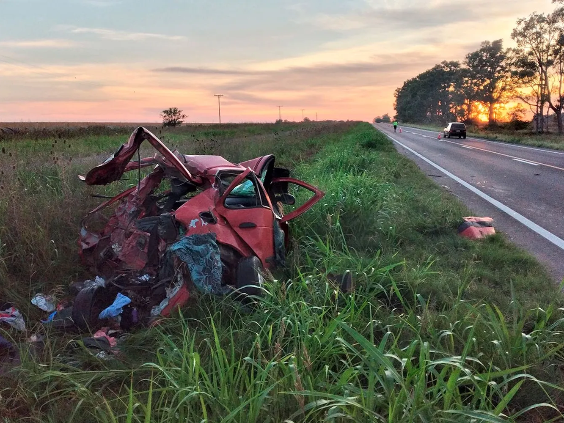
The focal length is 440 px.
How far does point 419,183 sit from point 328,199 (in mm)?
3979

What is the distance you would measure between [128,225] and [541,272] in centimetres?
397

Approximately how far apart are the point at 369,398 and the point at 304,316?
908 mm

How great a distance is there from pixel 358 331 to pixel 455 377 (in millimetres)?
848

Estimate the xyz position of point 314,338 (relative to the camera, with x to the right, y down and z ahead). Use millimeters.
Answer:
(188, 734, 2558)

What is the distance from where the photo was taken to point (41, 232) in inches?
178

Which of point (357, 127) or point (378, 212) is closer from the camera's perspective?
point (378, 212)

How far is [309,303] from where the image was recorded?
10.3 feet

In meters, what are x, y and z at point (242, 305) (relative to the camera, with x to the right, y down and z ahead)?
(-0.29, 0.69, 3.23)

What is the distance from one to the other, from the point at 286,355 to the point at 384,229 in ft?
9.90

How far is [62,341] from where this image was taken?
315 cm

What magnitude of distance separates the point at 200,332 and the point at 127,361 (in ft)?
1.63

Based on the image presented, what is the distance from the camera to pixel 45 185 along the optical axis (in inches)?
252

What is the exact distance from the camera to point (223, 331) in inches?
117

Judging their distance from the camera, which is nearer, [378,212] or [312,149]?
[378,212]

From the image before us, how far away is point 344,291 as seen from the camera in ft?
11.2

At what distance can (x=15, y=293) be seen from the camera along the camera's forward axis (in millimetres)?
3816

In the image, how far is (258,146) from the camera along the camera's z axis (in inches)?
564

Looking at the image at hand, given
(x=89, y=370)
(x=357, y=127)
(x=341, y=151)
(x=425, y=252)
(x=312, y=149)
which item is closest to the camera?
(x=89, y=370)

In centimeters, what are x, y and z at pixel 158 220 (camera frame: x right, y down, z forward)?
(-115, 8, 409)

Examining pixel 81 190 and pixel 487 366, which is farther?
pixel 81 190

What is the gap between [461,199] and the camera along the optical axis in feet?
27.2

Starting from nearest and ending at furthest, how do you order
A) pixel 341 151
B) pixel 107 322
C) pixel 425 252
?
pixel 107 322, pixel 425 252, pixel 341 151
